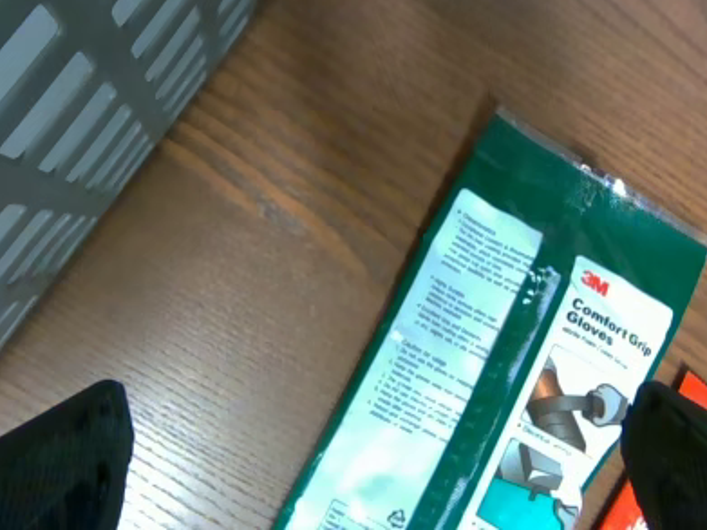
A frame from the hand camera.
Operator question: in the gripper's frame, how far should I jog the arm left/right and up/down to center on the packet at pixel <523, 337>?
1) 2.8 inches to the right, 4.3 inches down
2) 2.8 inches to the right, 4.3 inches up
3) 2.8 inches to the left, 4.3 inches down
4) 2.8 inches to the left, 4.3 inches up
1
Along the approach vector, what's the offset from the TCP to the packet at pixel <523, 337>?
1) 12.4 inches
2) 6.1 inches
2
